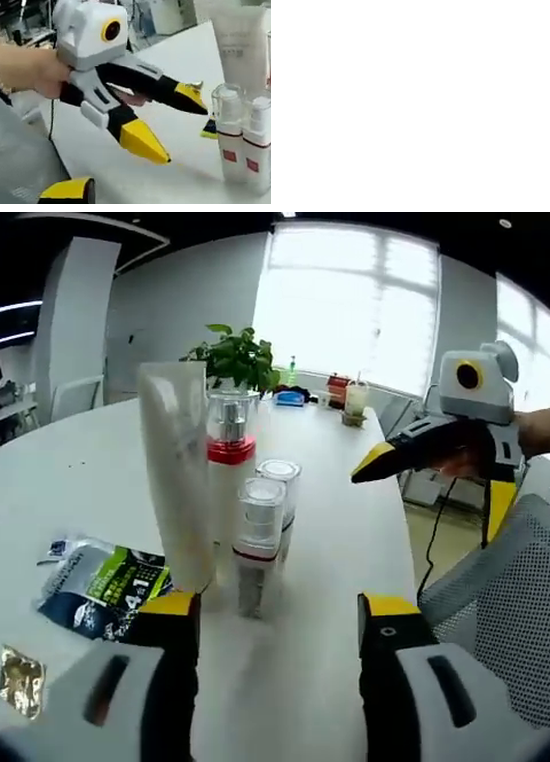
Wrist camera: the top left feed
Depth of the spot at column 233, row 0 minus depth of the spot at column 152, row 155? Answer in a sentence.
The additional distance from the camera to the spot at column 233, row 0, beyond the spot at column 152, row 155, is 2.19 m.
From this vantage point, how far off is the spot at column 216, row 103? Answer in a sentence.
As far as I can tell, the spot at column 216, row 103 is 0.19 m from the camera.
Is the gap between the camera and the spot at column 50, row 3 smaller than 1.9 m?
Yep.
